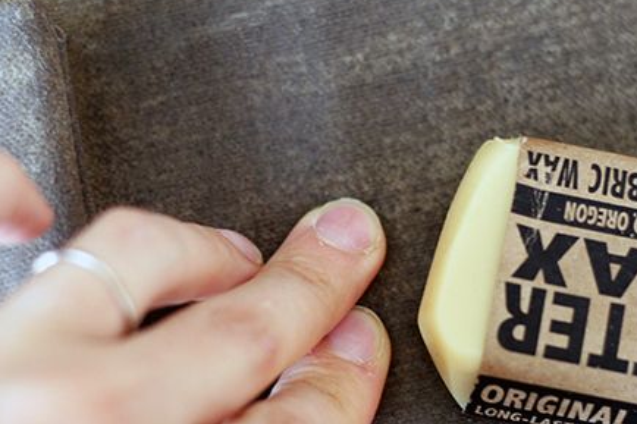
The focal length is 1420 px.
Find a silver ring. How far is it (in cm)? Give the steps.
Pixel: (97, 270)
Endpoints: (46, 251), (138, 313)
Size in pixels = √((138 - 46)² + (313 - 251)²) = 111 px
Real size ≈ 1.7 cm
Depth = focal length · real size / size in pixels = 1420 · 1.7 / 111 = 21.7 cm
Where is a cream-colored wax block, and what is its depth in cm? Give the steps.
Pixel: (468, 266)
Endpoints: (451, 392), (495, 140)
Size in pixels = √((495 - 451)² + (392 - 140)²) = 256 px
Real size ≈ 4.7 cm
Depth = focal length · real size / size in pixels = 1420 · 4.7 / 256 = 26.1 cm
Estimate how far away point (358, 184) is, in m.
0.278
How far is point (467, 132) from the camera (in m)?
0.280
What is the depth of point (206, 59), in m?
0.280
